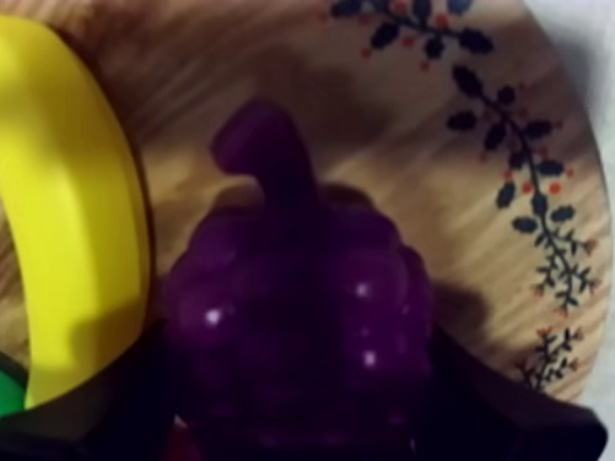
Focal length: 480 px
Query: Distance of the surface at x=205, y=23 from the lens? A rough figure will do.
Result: approximately 113 mm
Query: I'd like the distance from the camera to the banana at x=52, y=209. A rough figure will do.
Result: approximately 104 mm
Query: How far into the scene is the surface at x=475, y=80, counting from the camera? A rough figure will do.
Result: approximately 111 mm
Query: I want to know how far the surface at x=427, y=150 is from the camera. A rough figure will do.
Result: approximately 121 mm
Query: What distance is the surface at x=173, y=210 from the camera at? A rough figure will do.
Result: approximately 137 mm
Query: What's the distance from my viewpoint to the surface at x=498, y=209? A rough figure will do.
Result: approximately 125 mm
